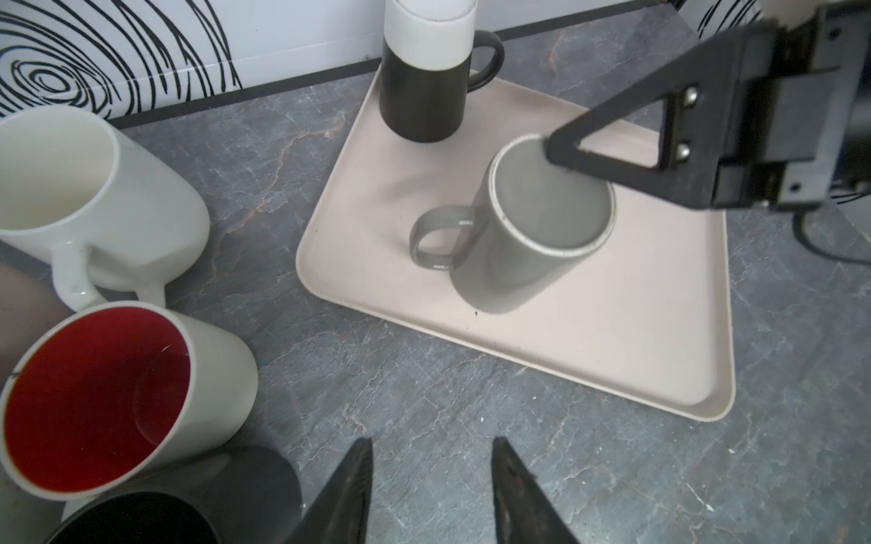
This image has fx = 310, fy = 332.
From the camera's perspective, should a hand pushing the grey mug sideways toward the gripper start on its right or left side?
A) right
B) left
A) right
Would a rule saying the gripper must be to the right of the grey mug, in the camera's view, be satisfied?
A) no
B) yes
A) no
